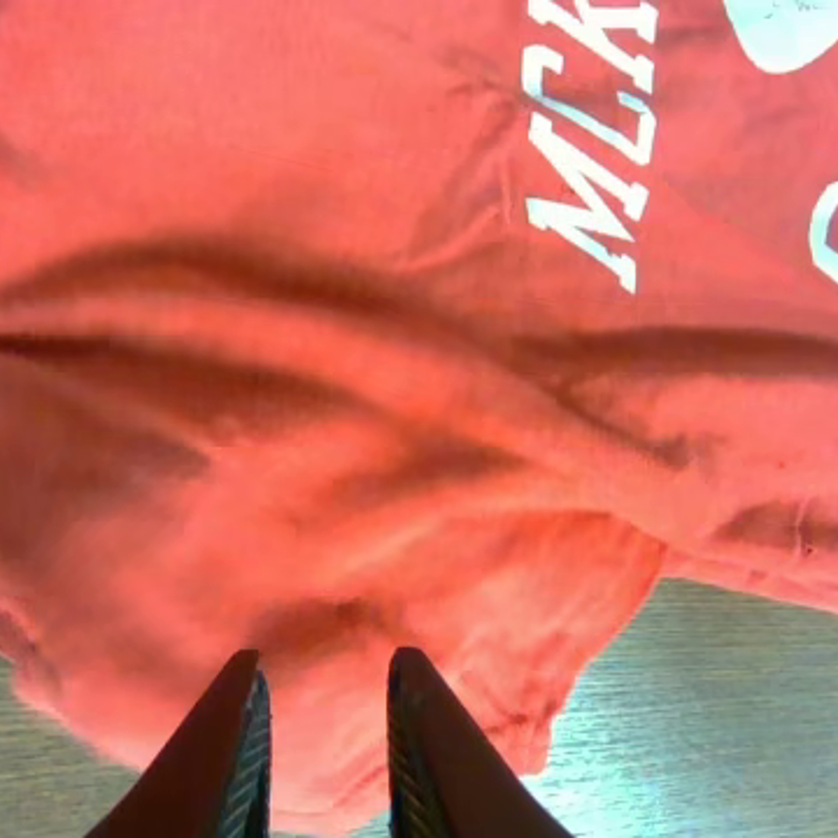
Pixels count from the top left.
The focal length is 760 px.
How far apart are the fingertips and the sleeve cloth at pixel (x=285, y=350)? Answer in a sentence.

Measured from the fingertips, the sleeve cloth at pixel (x=285, y=350) is 0.098m away.

